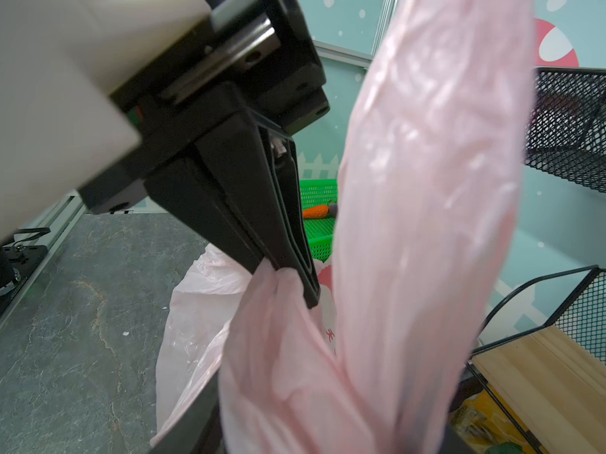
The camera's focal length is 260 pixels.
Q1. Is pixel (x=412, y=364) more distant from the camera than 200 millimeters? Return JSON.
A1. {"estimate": false}

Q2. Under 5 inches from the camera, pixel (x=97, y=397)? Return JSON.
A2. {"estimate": false}

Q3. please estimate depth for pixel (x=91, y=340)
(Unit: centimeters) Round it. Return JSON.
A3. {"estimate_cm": 38}

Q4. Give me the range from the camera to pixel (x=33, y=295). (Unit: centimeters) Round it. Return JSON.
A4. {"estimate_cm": 43}

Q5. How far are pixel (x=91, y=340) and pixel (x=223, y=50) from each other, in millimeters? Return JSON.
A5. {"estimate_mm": 456}

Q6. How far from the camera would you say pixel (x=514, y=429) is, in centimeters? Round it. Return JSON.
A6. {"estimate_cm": 28}

